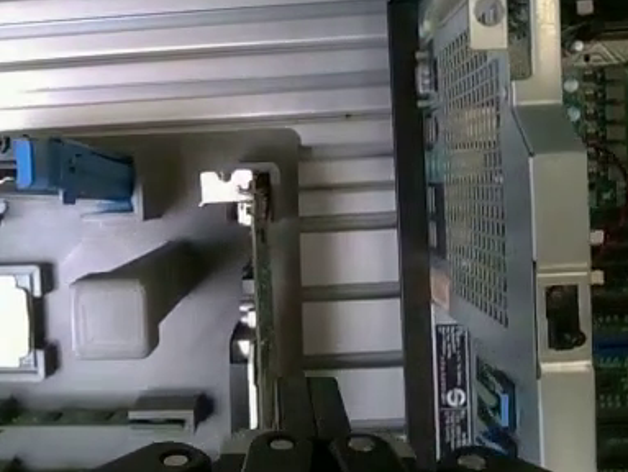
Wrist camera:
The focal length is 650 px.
Query: Is the case wall near <464, 190> nearer than 700 millimetres to the camera or not? Write 1 for yes and 0 for no.
Result: 1
Query: Is the tall expansion card near <263, 287> nearer than 510 millimetres to the camera or not? Write 1 for yes and 0 for no.
Result: 1
Query: Is the grey holder near <112, 305> nearer than 100 millimetres to the camera or not? Write 1 for yes and 0 for no.
Result: 0
Query: Is the point at <199, 285> nearer than 270 millimetres to the camera or not? Write 1 for yes and 0 for no.
Result: 0
Query: Is the point at <505, 248> nearer than 100 millimetres to the camera or not? Write 1 for yes and 0 for no.
Result: 0
